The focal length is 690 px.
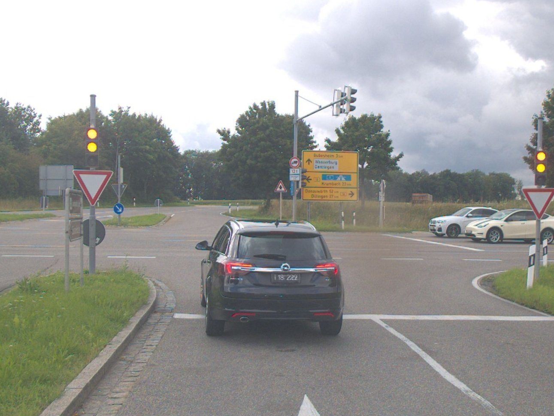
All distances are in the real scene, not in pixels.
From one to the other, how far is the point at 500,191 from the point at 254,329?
981 centimetres

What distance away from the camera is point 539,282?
1580cm

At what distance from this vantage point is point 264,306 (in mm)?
8281

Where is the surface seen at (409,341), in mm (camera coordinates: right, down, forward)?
(1693, 1625, 8775)

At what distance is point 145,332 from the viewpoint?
928cm

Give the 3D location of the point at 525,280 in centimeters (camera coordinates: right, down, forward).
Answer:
(581, 162, 1607)

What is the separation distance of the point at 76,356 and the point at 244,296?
7.12 ft

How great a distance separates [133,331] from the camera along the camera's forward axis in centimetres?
847

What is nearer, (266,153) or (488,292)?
(488,292)

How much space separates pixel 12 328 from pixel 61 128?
2842 inches

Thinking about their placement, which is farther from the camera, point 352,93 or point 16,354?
point 352,93

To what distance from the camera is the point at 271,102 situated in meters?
71.5

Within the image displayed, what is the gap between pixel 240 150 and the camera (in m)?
69.9

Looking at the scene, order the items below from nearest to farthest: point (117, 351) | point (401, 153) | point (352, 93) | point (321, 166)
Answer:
point (117, 351) < point (352, 93) < point (321, 166) < point (401, 153)

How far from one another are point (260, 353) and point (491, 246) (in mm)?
24046

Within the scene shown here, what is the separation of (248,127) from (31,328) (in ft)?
207

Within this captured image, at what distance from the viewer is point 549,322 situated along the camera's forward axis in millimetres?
10636

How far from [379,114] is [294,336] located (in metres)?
50.3

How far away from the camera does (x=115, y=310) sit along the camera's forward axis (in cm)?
923

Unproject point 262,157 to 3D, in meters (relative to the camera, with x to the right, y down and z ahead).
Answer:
(-1.37, -4.66, 67.76)

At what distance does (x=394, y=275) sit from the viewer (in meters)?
18.1

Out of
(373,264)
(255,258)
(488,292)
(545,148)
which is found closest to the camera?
(255,258)

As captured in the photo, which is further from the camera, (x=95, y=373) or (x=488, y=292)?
(x=488, y=292)
